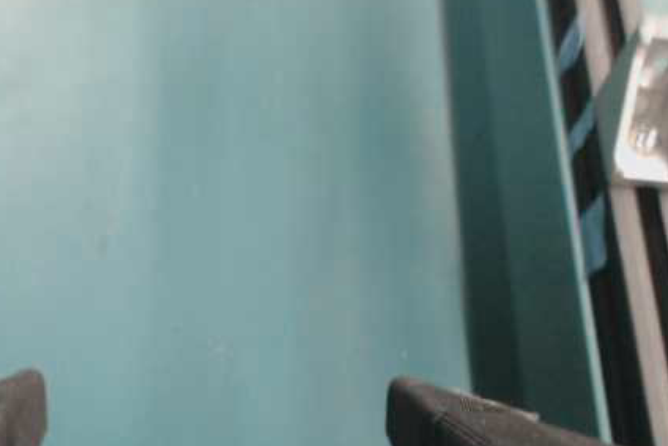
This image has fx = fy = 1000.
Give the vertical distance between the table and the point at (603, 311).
Its height is 24 mm.

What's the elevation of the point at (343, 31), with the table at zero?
Its height is 0 mm.

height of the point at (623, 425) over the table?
It's 26 mm up.

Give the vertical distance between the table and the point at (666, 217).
Its height is 36 mm.

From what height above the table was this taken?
The camera is at 238 mm.

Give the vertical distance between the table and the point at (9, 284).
It's 0 mm up.

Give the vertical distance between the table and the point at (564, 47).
It's 24 mm up.

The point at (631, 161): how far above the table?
It's 39 mm up.

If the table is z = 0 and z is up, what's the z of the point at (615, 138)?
Its height is 42 mm.

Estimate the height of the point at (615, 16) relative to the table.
It's 36 mm up.

